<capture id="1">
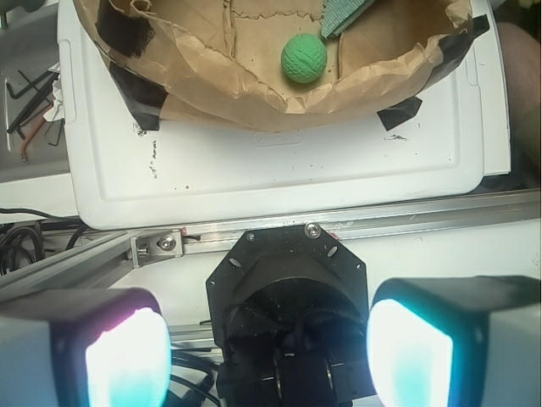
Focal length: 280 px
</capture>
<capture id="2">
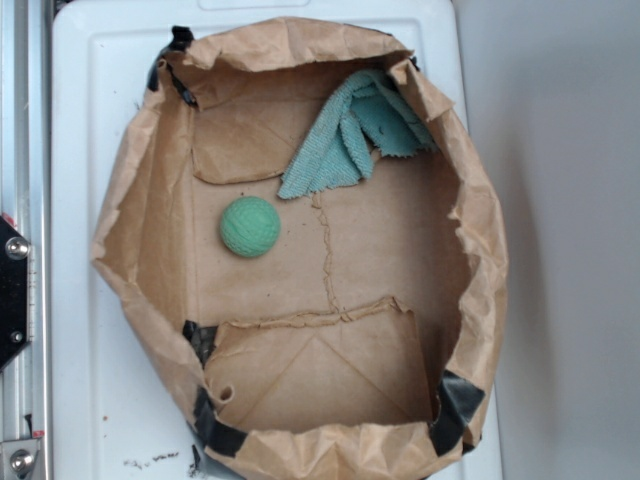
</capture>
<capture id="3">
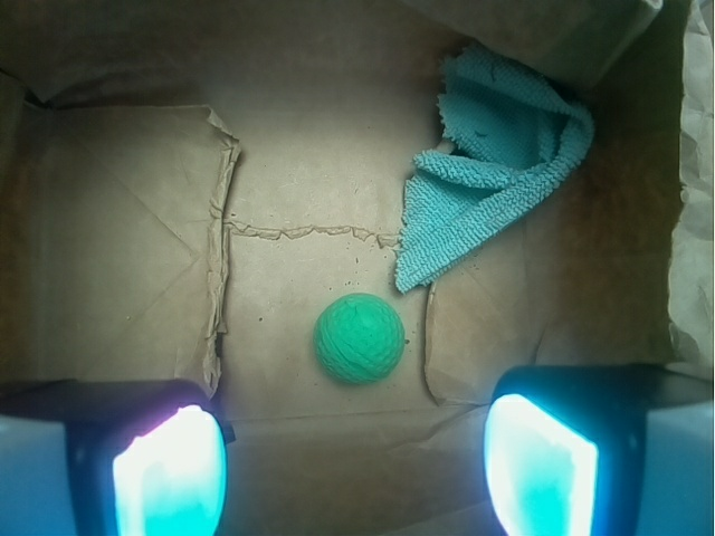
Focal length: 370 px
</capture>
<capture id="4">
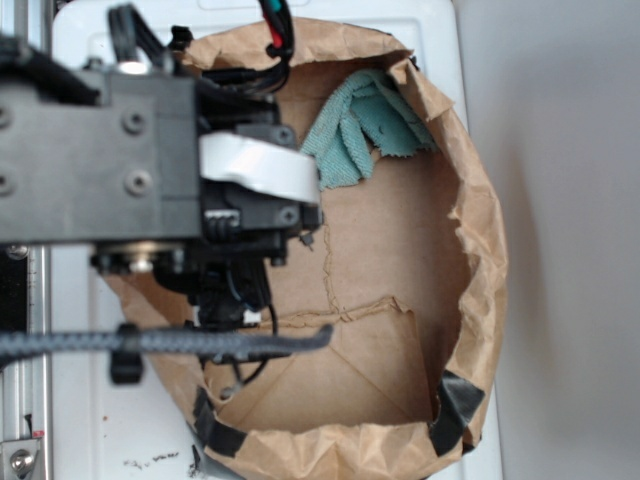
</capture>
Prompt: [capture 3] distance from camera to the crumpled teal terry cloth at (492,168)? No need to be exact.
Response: Its depth is about 6 inches.

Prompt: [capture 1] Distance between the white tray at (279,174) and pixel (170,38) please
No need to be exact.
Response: About 6 inches, straight-line.

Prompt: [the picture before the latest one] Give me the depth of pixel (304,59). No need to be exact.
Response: Approximately 7 inches.

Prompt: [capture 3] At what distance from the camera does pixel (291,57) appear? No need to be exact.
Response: About 7 inches.

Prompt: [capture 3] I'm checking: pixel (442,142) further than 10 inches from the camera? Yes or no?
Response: No

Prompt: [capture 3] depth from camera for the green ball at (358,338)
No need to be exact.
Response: Depth: 6 inches.

